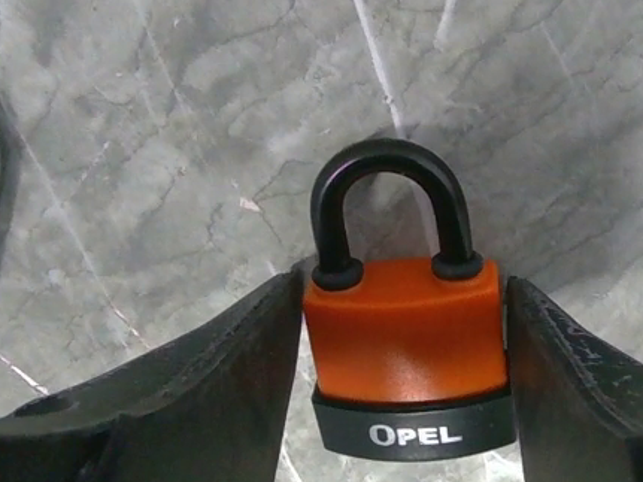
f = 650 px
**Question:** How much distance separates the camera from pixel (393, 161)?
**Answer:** 12.7 centimeters.

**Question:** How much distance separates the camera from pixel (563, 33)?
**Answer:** 11.4 centimeters.

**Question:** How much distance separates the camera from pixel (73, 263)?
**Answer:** 16.1 centimeters.

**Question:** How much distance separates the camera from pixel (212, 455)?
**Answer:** 9.4 centimeters.

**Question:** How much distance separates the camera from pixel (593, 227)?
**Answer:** 13.5 centimeters.

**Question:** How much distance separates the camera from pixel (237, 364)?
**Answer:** 10.5 centimeters.

